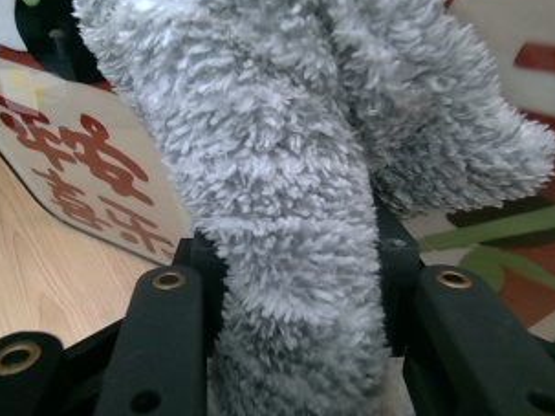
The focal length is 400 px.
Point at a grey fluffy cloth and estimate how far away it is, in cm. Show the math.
Position in the image: (308, 85)
Edges: (187, 207), (499, 95)
Apparent size = sqrt((499 - 187)^2 + (207 - 95)^2) = 331 px
Real size: about 6.4 cm
Distance from the camera = focal length * real size / apparent size = 400 * 6.4 / 331 = 7.7 cm
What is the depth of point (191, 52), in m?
0.07
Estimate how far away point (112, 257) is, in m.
0.28
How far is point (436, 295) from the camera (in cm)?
6.9
